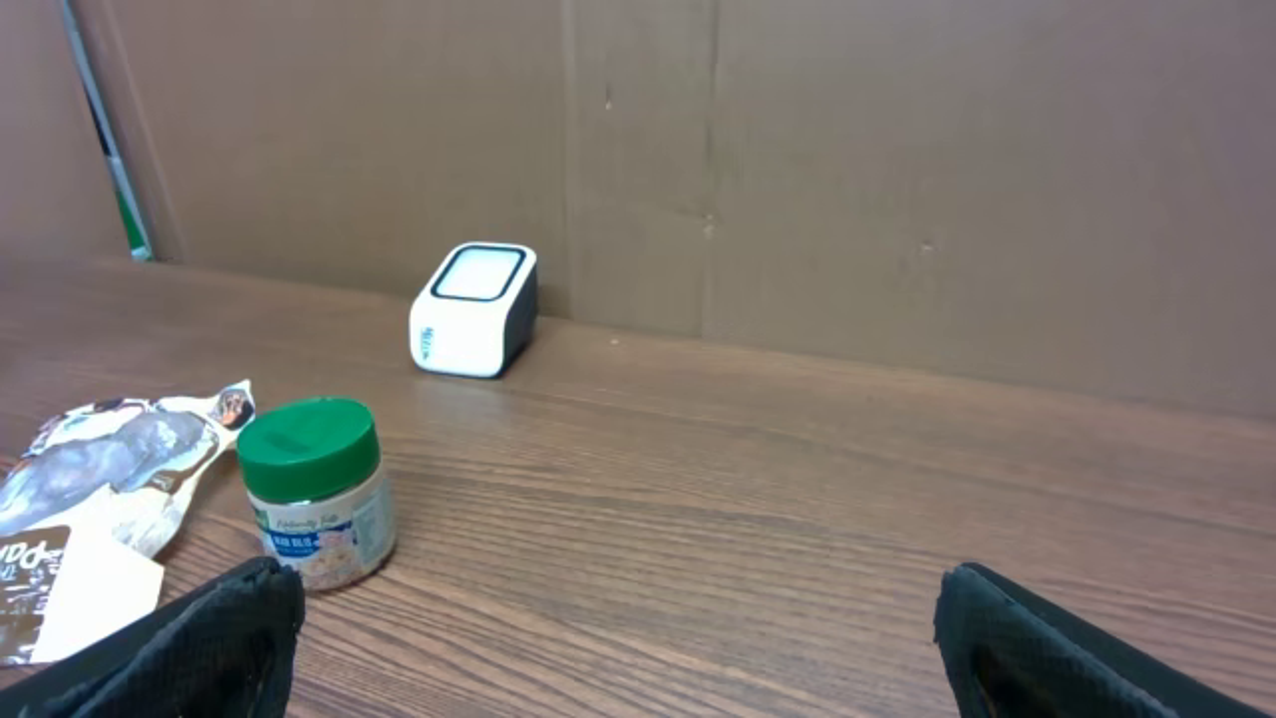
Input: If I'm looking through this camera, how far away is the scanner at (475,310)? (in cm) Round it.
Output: 56 centimeters.
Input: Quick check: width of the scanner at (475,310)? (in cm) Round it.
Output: 12 centimeters.
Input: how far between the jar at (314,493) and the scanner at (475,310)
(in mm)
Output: 268 millimeters.
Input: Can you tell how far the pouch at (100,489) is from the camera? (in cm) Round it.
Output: 37 centimeters.
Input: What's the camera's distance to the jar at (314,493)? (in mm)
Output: 312 millimeters.
